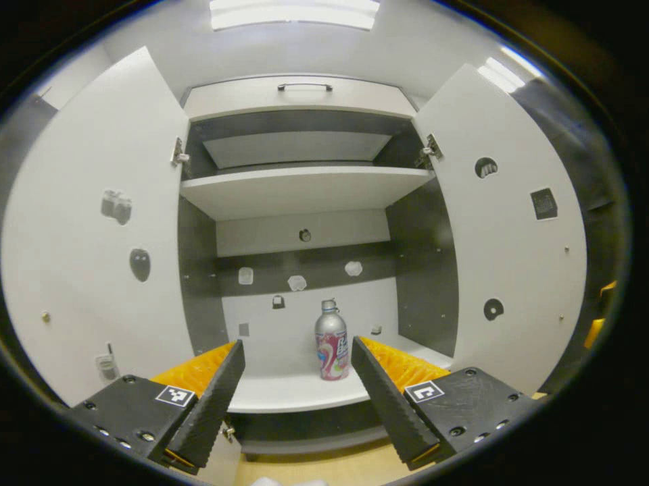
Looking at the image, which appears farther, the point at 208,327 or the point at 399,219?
the point at 399,219

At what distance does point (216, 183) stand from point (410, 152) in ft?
1.318

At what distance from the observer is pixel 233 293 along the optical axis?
0.497 m

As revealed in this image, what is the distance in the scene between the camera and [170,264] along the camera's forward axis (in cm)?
22.2

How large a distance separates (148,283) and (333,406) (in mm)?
356

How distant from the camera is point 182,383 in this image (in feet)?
0.223

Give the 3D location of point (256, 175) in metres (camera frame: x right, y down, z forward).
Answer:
(-0.103, -0.121, 0.309)

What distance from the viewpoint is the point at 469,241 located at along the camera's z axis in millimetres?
304

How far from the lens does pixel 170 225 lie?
230 millimetres

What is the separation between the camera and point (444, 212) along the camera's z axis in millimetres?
364

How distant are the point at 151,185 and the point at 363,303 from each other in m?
0.562

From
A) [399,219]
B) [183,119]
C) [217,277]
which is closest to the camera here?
[183,119]

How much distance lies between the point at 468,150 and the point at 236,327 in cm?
65.9

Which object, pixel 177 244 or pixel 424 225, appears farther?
pixel 424 225

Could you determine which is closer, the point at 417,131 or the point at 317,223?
the point at 417,131

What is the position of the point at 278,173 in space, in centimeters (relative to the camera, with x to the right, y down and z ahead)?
(-6.9, -12.4, 31.7)

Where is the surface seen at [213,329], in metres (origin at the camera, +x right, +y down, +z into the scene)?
(-0.229, 0.208, 0.377)

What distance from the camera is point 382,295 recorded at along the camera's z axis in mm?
585

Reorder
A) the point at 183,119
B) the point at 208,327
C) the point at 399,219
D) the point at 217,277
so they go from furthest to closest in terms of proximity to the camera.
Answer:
the point at 399,219 > the point at 217,277 > the point at 208,327 > the point at 183,119

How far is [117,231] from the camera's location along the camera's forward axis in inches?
4.79

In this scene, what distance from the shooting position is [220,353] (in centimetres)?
11.3

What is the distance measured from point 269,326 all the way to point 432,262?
429mm

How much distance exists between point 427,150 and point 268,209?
0.380 m
